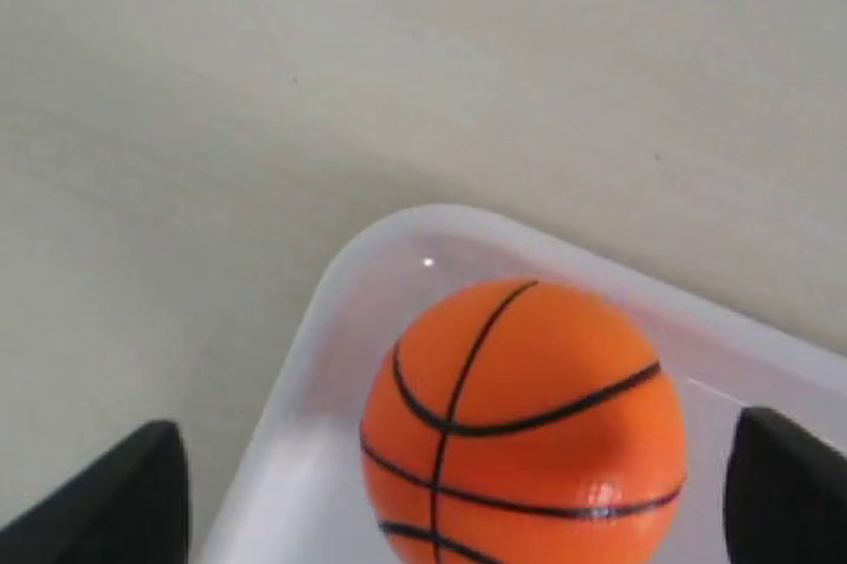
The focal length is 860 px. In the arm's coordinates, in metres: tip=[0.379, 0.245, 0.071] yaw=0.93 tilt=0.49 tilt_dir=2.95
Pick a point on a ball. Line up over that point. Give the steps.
Ball: pixel (521, 433)
Where the gripper would land: (472, 461)
Error right in the image ~ 0.006 m
Error up in the image ~ 0.005 m
Image right, in the arm's axes = (cos(yaw), sin(yaw)) = (cos(0.93), sin(0.93)) = (0.598, 0.802)
Image up, in the arm's axes = (-sin(yaw), cos(yaw)) = (-0.802, 0.598)
Move = error right * image right + error up * image up = 0.006 * (0.598, 0.802) + 0.005 * (-0.802, 0.598) = (0.000, 0.008) m
Target = tip + move = (0.379, 0.245) + (0.000, 0.008) = (0.379, 0.253) m
Distance to move = sqrt(0.000**2 + 0.008**2) = 0.008 m
Lined up already (within 0.02 m)? 0.008 < 0.02, so yes
